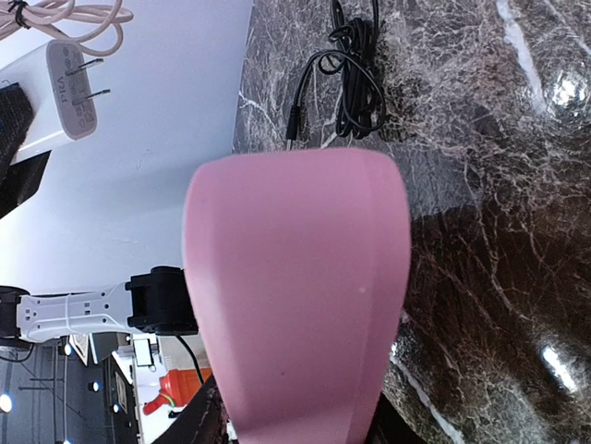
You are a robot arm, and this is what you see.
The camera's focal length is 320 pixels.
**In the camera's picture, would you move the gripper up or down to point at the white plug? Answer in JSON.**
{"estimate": "up"}

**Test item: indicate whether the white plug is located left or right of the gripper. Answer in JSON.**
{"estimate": "left"}

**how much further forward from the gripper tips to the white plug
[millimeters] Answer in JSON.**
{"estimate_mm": 36}

